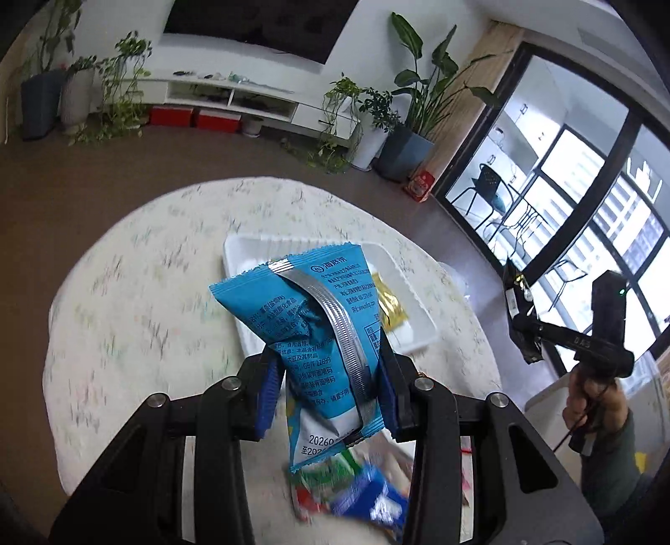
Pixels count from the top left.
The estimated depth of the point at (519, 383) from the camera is 1330 millimeters.
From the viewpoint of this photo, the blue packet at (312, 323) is 98 millimeters away.
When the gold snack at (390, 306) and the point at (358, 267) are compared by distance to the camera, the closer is the point at (358, 267).
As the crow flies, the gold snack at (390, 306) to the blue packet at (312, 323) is 341 millimeters.
